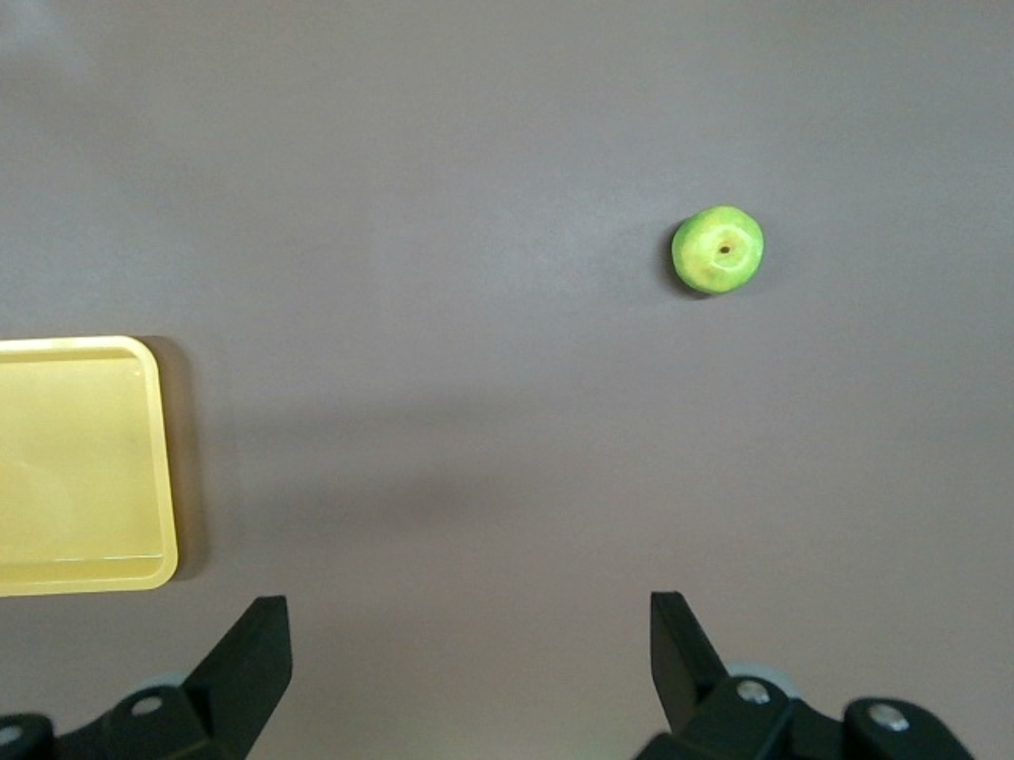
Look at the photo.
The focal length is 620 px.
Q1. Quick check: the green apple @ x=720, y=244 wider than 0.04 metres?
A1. Yes.

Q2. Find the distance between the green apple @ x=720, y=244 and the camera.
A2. 0.559 metres.

